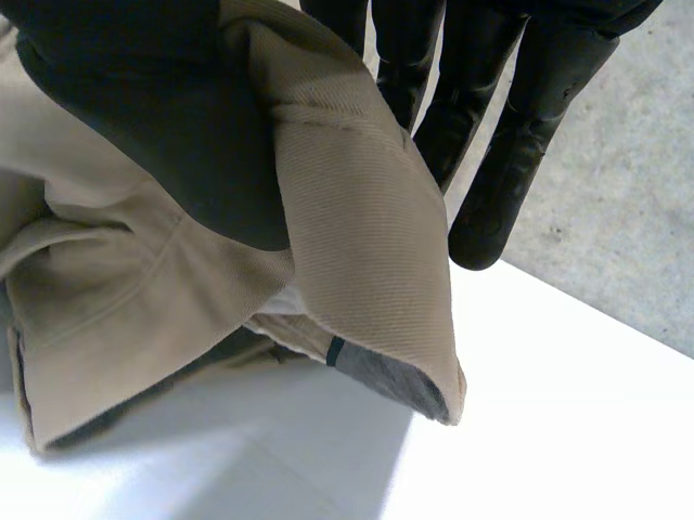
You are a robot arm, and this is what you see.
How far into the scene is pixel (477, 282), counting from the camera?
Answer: 556 mm
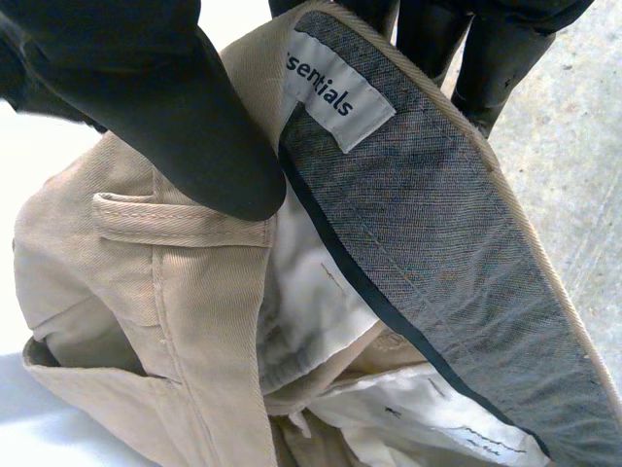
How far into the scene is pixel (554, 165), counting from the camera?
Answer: 599 mm
